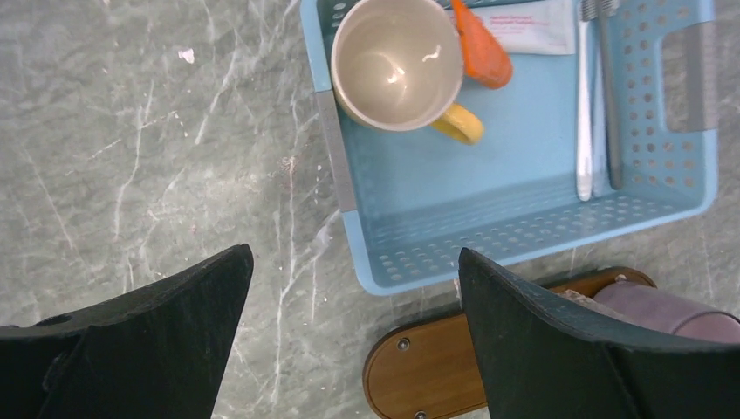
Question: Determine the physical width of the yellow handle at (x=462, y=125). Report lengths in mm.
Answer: Around 30 mm

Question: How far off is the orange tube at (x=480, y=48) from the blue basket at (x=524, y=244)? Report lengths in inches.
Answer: Around 6.0 in

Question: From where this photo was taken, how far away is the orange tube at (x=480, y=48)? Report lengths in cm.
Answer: Around 22.3 cm

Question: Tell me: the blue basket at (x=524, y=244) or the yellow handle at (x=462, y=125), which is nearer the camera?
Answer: The yellow handle

